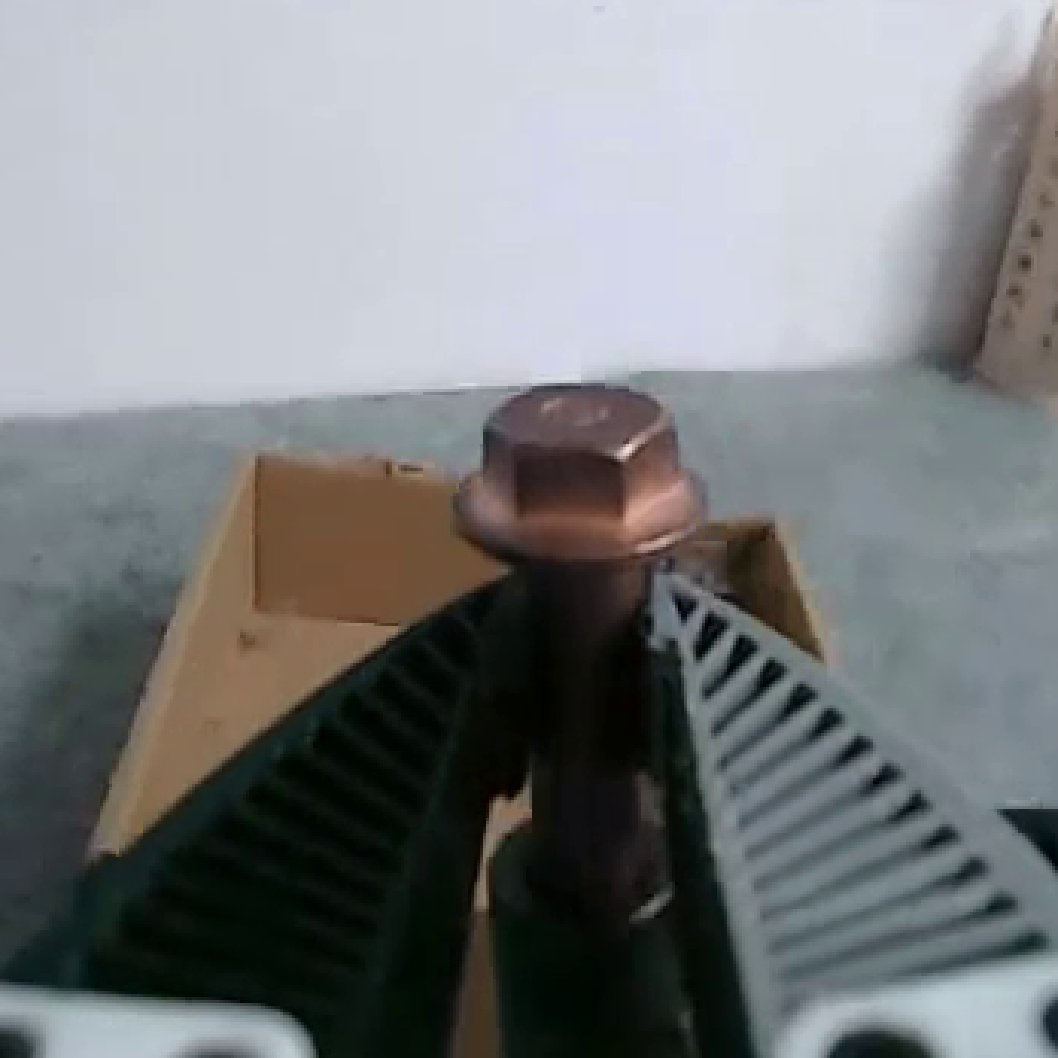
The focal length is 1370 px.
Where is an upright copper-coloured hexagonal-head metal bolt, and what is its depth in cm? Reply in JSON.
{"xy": [576, 478], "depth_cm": 10.6}
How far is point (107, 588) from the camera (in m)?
0.40
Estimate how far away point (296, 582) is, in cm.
37.9
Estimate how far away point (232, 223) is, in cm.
48.1
